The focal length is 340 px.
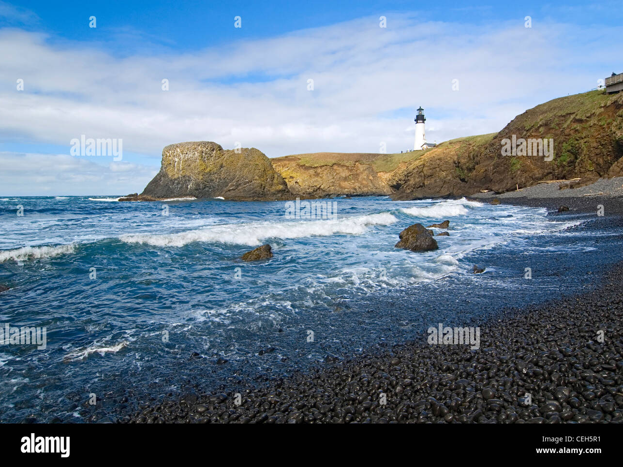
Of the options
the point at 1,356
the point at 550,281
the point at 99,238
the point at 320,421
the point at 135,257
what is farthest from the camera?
the point at 99,238

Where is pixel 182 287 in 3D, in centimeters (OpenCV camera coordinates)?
(-412, 173, 1096)

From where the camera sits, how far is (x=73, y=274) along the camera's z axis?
12.2 meters

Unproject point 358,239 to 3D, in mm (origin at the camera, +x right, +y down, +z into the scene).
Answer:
(2823, 338, 20770)

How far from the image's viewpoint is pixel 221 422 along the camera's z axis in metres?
4.47

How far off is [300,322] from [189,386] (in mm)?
3098

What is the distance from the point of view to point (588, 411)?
4.00 m

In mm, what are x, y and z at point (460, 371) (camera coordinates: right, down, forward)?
(2258, 2091, 5195)

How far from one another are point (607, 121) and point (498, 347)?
164 ft

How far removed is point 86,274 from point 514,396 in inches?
519

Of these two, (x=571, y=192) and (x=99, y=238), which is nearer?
(x=99, y=238)

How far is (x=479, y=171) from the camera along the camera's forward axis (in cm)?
6036

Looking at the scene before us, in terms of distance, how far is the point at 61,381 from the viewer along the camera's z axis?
5615mm

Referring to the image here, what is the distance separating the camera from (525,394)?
448cm

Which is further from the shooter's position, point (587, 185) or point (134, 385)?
point (587, 185)

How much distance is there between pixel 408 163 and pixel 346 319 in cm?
7503

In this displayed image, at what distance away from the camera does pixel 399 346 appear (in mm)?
6448

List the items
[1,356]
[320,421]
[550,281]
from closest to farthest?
[320,421] < [1,356] < [550,281]

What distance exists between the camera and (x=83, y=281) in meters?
11.5

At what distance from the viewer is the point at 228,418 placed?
14.9 ft

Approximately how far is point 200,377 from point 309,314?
3.39m

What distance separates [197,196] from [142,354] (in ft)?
208
